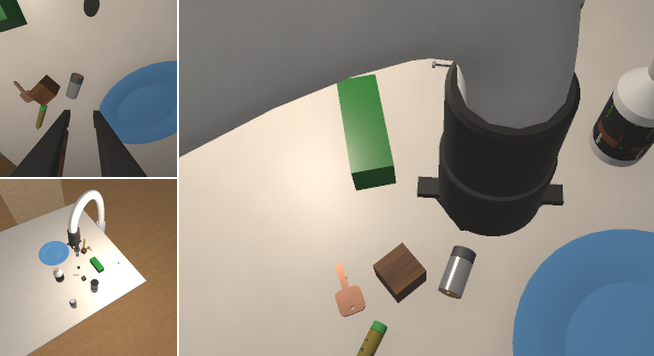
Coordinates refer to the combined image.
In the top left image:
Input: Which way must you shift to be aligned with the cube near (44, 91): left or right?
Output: left
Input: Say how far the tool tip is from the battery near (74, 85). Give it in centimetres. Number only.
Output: 8.3
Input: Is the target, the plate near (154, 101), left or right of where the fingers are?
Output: right
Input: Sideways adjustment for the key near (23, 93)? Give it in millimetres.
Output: left: 137
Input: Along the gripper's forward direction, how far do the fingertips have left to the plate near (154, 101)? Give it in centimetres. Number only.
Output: 10.7
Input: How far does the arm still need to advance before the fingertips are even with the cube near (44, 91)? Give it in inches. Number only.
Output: 2.7
